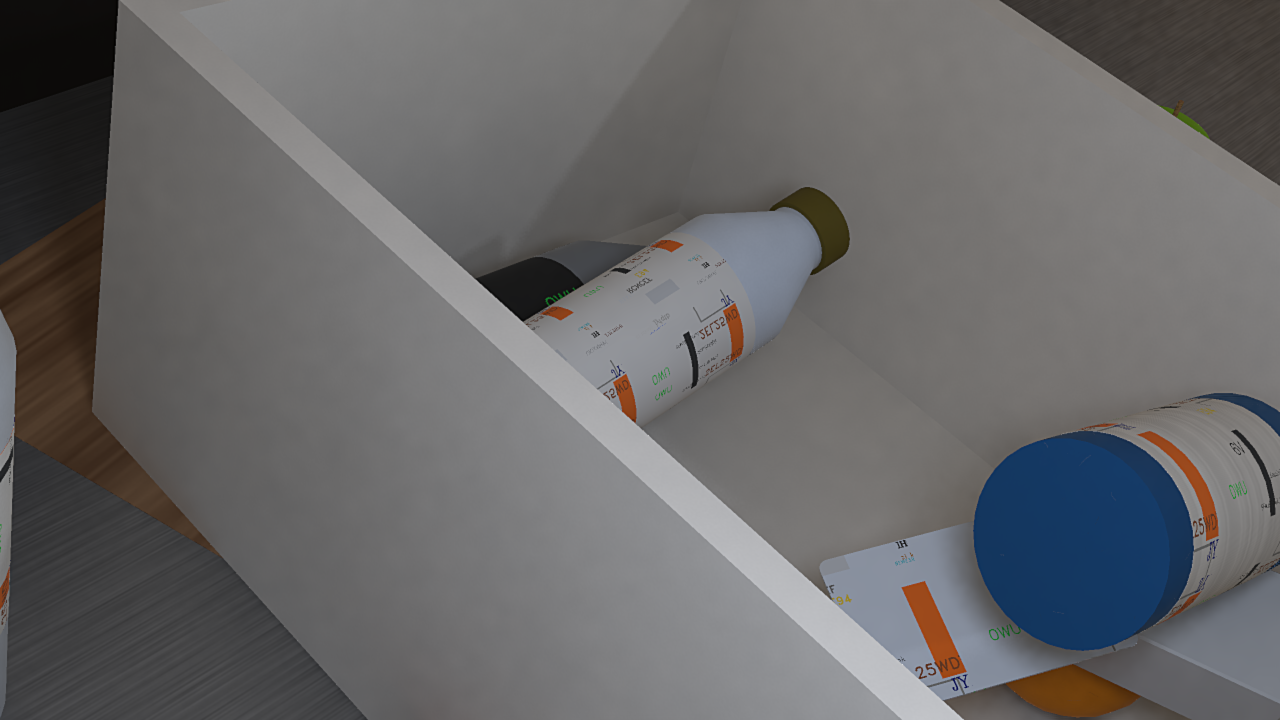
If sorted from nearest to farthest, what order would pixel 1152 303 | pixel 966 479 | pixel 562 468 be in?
1. pixel 562 468
2. pixel 1152 303
3. pixel 966 479

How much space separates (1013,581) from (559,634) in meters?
0.125

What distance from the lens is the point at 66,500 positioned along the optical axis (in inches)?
25.41

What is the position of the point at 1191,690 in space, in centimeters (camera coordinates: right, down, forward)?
(17.2, 10.3, 59.3)

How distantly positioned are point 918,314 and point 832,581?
211 millimetres

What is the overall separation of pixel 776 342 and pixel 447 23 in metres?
0.213

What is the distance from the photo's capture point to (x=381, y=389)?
537mm

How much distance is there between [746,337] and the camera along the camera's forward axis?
2.177 feet

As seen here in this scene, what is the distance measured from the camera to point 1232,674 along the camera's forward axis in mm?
581

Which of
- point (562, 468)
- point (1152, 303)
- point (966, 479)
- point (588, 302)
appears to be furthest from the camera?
point (966, 479)

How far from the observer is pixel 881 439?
76.5 cm

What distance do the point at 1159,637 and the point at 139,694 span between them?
31.6 cm

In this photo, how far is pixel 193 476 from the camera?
638 millimetres

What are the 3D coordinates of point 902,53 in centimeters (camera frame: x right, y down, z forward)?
(10.1, -11.8, 73.4)

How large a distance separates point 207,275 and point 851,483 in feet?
0.900

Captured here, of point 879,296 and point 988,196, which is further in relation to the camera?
point 879,296

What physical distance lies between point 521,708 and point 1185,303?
0.293 metres

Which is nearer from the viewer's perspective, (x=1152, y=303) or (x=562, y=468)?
(x=562, y=468)

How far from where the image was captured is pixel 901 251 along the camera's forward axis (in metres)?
0.766

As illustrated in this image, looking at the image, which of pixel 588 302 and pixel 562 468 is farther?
pixel 588 302

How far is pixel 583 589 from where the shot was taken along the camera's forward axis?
49.8cm

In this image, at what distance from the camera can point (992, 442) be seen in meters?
0.764

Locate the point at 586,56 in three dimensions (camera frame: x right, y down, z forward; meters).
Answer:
(-0.021, -0.117, 0.734)
